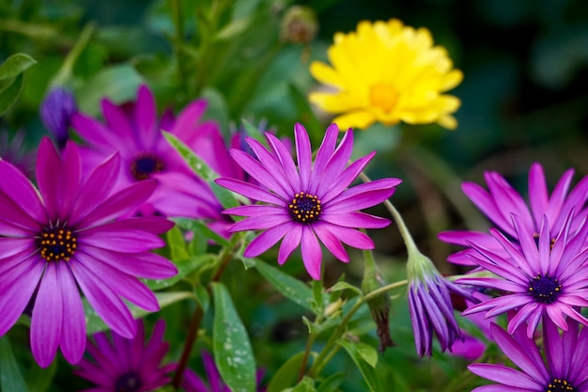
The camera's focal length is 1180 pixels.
depth of the green stem located at <345, 322>
0.375 metres, roughly.
distance from camera to the green leaf located at <134, 310>?
The camera is 0.404 metres from the green leaf located at <134, 310>.
Can you estimate how far the green leaf located at <134, 310> is from the magenta petal located at <47, 318>?
Best guess: 0.052 metres.
distance camera the point at <514, 202>
The camera is 0.398 metres from the point at <514, 202>.
Has the magenta petal located at <47, 318> got more than 0.21 metres of space between it and the camera? Write 1 for yes and 0 for no.
1
